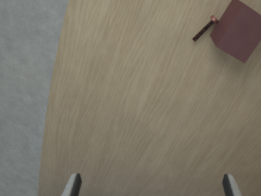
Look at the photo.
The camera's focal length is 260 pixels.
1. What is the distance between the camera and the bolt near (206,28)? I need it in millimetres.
About 388 millimetres.
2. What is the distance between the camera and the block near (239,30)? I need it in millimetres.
About 340 millimetres.
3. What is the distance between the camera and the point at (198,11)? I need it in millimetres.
About 384 millimetres.
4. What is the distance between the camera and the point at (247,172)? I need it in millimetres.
About 573 millimetres.
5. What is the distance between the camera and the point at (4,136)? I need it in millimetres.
About 1533 millimetres.
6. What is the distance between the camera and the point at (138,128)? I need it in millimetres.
About 522 millimetres.
